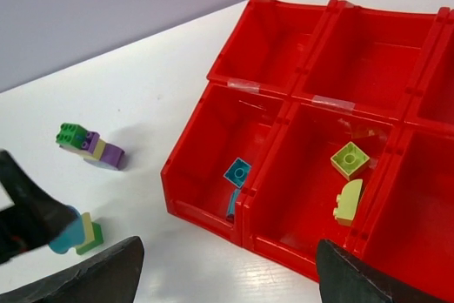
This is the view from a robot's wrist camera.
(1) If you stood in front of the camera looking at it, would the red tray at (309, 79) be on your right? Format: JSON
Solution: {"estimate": "no"}
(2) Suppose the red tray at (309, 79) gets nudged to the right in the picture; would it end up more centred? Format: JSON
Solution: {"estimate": "no"}
